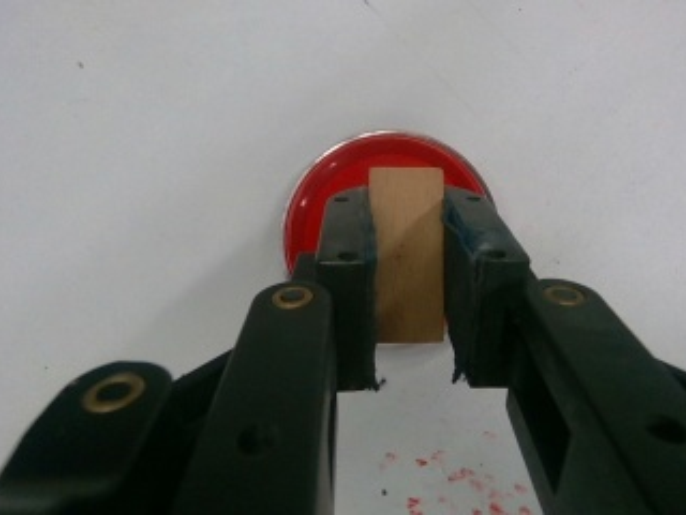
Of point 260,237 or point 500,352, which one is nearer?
point 500,352

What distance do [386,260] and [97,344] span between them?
15.7 cm

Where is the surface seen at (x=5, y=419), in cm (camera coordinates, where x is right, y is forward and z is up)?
(-14.2, 20.7, -6.8)

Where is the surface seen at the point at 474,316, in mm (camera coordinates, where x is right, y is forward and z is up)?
(22, 76, -10)

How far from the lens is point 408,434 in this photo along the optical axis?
17.4 centimetres

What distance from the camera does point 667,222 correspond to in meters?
0.163

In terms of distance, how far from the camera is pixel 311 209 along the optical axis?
175mm

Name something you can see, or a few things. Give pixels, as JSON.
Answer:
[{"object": "red paint dish", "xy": [316, 202]}]

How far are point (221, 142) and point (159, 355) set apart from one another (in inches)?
3.59

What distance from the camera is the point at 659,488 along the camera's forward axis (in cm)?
4.1

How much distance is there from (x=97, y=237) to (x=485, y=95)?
6.76 inches

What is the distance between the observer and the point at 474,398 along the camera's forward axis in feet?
0.560

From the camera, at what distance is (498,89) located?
7.05 inches

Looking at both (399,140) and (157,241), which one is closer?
(399,140)

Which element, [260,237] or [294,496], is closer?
[294,496]

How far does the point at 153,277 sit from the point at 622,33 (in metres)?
0.212

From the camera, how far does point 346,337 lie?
0.078m

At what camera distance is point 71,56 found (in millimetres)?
217
